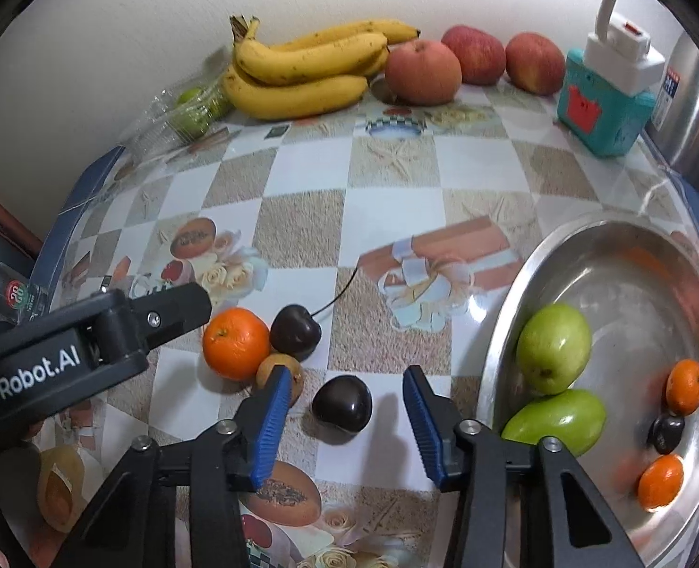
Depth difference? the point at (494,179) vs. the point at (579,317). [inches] 3.1
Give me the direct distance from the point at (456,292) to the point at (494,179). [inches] 3.8
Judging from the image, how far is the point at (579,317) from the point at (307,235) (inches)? 6.6
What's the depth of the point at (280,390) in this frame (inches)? 3.9
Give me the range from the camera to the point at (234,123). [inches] 11.6
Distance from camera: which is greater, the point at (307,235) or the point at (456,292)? point at (307,235)
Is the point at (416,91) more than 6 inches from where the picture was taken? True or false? true
